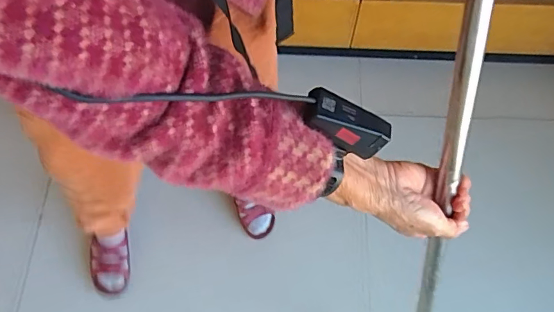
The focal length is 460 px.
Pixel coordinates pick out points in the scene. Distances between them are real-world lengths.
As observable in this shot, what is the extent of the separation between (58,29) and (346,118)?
0.693 feet

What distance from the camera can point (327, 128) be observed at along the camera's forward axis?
349 millimetres

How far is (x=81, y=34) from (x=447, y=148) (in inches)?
13.05

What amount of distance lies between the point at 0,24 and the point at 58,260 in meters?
1.01

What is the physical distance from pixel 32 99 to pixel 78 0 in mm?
75

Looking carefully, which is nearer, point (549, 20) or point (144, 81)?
point (144, 81)

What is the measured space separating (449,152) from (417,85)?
92.8 centimetres

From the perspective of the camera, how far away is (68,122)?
0.876 feet

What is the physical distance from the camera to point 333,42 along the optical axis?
47.28 inches

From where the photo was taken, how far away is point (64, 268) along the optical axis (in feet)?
3.54

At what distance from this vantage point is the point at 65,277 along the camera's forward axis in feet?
3.51

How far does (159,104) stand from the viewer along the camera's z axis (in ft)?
0.92

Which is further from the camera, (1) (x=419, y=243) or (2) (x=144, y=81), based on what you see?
(1) (x=419, y=243)

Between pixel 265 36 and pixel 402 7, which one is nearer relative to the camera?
pixel 265 36

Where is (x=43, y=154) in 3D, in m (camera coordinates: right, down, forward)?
(-0.329, -0.002, 0.640)

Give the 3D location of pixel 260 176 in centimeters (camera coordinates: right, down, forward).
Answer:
(-1.2, 1.5, 33.5)

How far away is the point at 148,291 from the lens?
1.15 m

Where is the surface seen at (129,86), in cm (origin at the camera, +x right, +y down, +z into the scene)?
(-8.2, -3.9, 25.4)

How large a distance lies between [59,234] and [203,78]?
97.0cm

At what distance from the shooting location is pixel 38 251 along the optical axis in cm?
106.2

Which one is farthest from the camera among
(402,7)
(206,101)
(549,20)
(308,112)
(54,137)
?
(549,20)

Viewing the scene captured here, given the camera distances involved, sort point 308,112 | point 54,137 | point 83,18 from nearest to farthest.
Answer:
point 83,18, point 308,112, point 54,137

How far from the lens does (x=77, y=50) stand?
222mm
